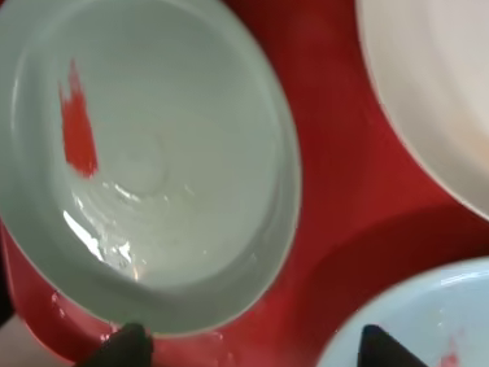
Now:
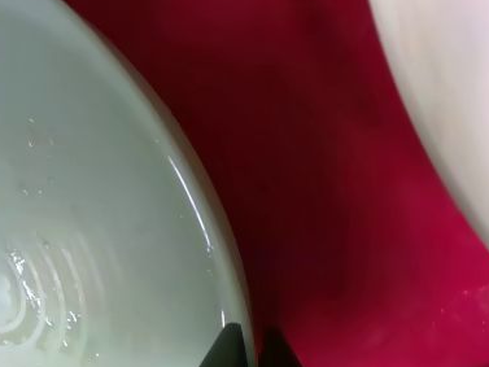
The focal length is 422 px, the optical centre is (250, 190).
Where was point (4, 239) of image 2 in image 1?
[157, 148]
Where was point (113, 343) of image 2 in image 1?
[215, 209]
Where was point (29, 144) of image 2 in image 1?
[184, 95]
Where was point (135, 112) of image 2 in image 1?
[249, 83]
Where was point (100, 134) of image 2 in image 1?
[227, 93]
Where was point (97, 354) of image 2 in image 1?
[204, 217]
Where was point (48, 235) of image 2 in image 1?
[186, 146]
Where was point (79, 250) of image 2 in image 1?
[203, 156]
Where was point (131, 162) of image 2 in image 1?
[242, 109]
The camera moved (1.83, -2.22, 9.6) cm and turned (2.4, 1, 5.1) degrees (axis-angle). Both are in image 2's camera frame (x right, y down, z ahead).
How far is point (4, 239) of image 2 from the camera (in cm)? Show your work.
Same point in image 1: (157, 148)
Lens distortion: small
With the camera's turn undone = (157, 148) rotated by (-2.4, -1, -5.1) degrees = (147, 174)
Parallax in x = 147 - 4 = 143 px
Pixels from centre = 147 - 250 = -103 px
Depth = (focal length · move right - pixels from centre · move ahead) / parallax = (422 · 1.83 - (-103) · 9.6) / 143 = (772.26 - (-988.8)) / 143 = 1761.06 / 143 = 12.3 cm
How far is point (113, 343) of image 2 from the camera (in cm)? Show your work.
Same point in image 1: (215, 209)
Lens distortion: small
With the camera's turn undone = (215, 209) rotated by (-2.4, -1, -5.1) degrees = (210, 230)
Parallax in y = 230 - 343 = -113 px
Pixels from centre = 230 - 190 = 40 px
Depth = (focal length · move down - pixels from centre · move ahead) / parallax = (422 · (-2.22) - 40 · 9.6) / (-113) = (-936.84 - 384) / (-113) = -1320.84 / (-113) = 11.7 cm
